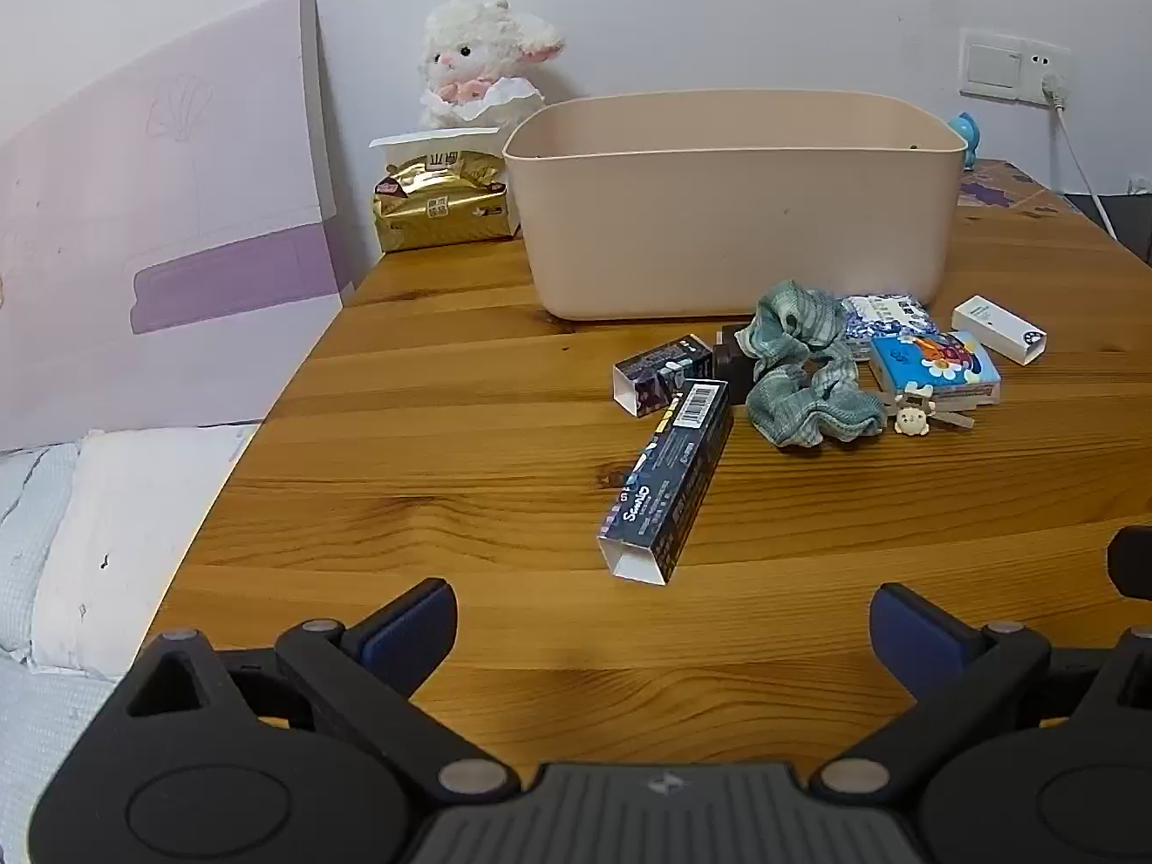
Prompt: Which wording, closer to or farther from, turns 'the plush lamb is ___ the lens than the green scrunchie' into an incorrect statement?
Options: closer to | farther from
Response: closer to

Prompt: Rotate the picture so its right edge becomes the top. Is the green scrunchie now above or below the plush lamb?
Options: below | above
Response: above

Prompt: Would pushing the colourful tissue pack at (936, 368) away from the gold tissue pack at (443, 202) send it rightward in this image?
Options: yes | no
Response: yes

